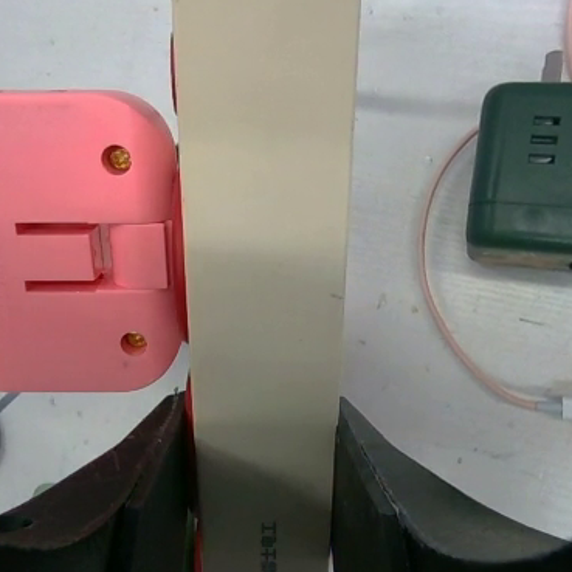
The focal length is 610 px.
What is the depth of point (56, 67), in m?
0.33
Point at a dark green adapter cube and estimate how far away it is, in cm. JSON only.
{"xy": [568, 151], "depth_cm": 19.7}
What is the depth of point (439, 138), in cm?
26.5
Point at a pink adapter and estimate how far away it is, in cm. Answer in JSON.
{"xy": [37, 200], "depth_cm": 11.9}
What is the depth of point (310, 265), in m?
0.10
